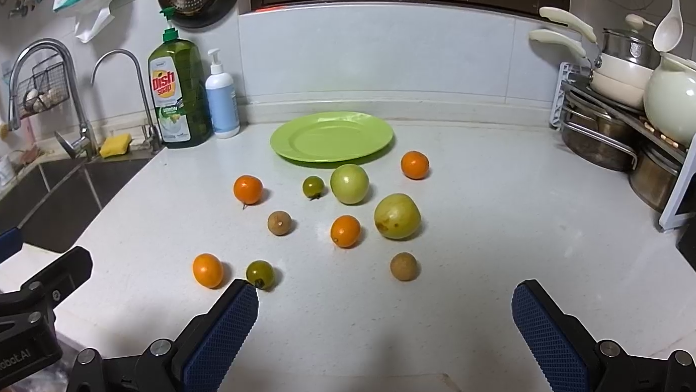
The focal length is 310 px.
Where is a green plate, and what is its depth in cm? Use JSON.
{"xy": [300, 152], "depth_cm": 51.5}
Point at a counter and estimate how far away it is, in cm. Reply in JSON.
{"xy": [481, 235], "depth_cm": 35.5}
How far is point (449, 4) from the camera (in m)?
0.599
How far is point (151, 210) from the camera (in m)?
0.374
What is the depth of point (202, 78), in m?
0.539
